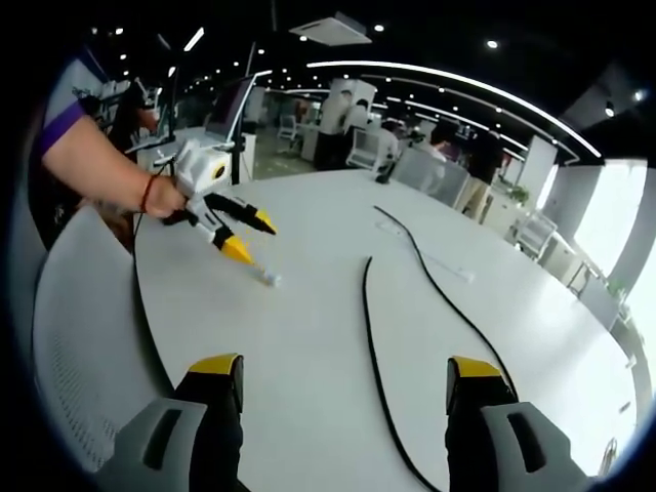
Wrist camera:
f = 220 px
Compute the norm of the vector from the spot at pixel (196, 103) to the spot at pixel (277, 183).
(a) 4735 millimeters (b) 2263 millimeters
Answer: a
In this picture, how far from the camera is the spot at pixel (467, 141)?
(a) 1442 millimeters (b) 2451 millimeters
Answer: b
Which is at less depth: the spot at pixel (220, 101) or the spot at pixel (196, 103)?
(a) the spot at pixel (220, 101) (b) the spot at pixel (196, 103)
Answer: a
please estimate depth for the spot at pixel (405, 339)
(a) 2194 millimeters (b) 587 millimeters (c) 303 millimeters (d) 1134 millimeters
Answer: c
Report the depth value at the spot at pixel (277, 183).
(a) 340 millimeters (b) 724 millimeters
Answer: b
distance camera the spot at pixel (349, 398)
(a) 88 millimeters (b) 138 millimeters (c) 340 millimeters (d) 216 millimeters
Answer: d
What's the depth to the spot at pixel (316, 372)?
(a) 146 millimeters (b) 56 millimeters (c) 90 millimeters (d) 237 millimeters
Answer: d
